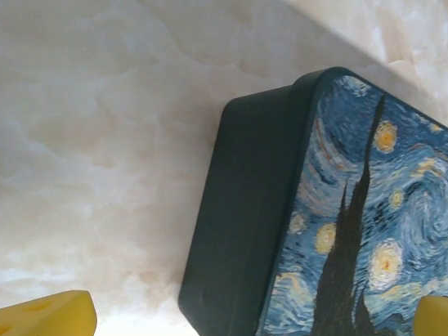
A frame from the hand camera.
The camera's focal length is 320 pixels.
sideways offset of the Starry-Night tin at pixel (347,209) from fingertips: right 4 cm
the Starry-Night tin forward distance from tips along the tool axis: 4 cm
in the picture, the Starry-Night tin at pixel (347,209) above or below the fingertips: above
